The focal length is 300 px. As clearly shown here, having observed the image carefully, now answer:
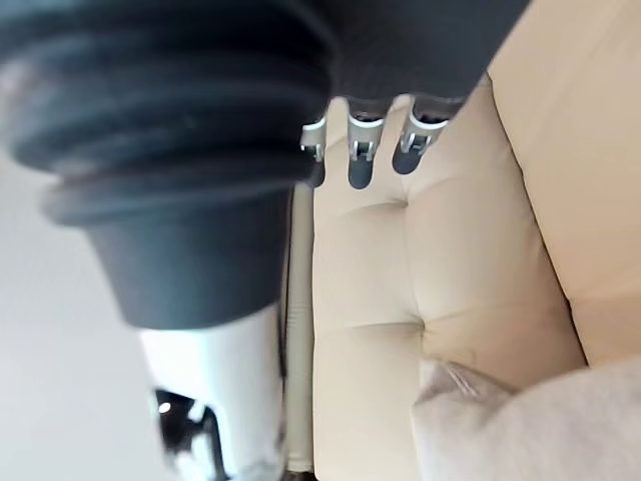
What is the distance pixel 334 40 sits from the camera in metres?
0.06

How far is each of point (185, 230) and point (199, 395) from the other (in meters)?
0.04

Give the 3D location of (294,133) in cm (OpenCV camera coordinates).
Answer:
(-0.3, -2.4, 6.2)

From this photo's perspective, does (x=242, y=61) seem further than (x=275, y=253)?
No

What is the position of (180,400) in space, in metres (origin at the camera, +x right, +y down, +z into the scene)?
(-0.031, 0.036, 0.072)

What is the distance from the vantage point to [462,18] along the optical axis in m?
0.05

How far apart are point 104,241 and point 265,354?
0.04m

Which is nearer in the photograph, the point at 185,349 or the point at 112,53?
the point at 112,53

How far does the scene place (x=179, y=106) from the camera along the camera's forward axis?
5.0 centimetres

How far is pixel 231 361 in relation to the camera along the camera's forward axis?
72 mm

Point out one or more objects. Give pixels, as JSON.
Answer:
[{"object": "light grey-beige cushion", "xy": [521, 420]}, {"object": "cream seat", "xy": [400, 271]}]

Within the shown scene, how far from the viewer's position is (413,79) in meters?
0.07

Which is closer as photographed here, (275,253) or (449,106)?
(275,253)

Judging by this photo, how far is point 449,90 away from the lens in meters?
0.07

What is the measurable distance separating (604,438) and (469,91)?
0.426 ft

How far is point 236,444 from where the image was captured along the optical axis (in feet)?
0.25

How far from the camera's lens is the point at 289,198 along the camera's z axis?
2.78 inches
